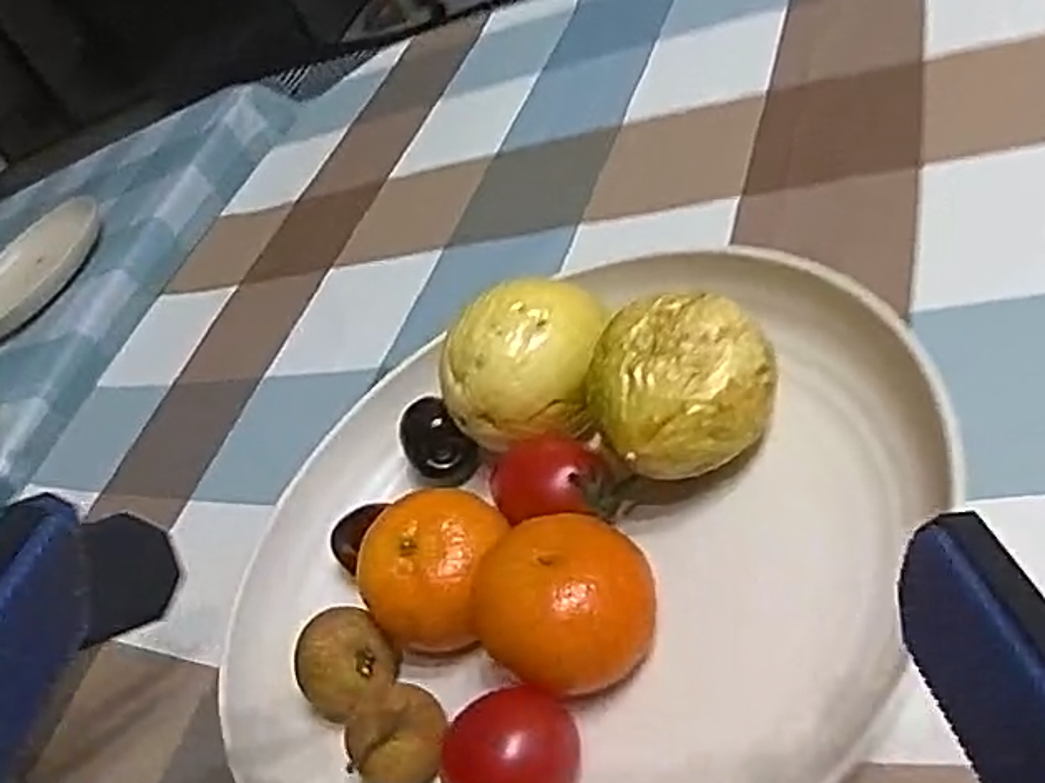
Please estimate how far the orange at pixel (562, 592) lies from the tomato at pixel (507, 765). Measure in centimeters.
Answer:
Just about 4.0 cm.
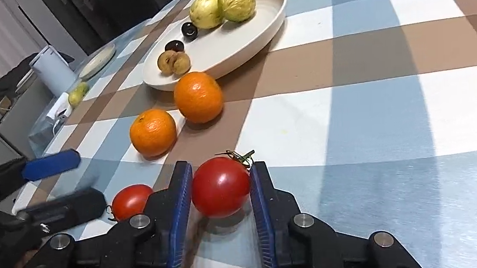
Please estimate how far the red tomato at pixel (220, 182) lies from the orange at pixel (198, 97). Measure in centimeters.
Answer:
Just about 9.6 cm.
